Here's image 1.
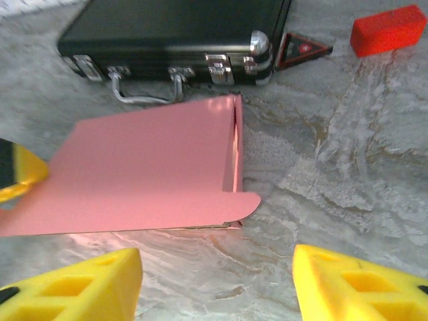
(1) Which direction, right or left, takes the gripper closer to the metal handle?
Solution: left
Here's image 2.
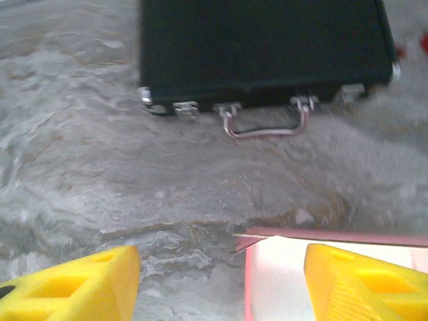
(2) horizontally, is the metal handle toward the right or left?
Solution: right
